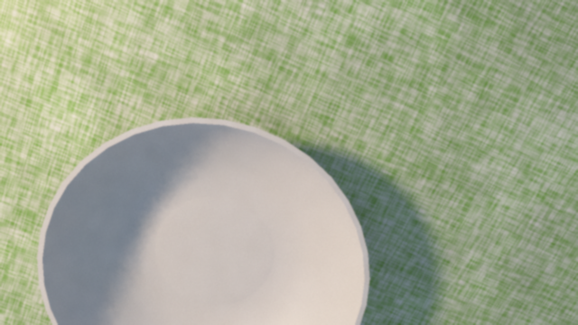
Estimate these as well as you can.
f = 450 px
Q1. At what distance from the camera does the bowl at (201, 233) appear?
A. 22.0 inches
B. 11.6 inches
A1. B.

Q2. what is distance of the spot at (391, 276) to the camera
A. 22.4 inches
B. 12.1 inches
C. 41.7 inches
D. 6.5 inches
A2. B.

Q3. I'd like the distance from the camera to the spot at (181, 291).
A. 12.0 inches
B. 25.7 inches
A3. A.

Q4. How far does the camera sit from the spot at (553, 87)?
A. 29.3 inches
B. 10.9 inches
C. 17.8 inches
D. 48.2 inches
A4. B.

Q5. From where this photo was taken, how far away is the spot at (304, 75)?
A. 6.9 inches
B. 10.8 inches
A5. B.

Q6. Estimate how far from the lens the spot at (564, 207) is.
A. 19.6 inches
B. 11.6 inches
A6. B.

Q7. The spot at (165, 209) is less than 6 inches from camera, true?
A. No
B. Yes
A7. A.

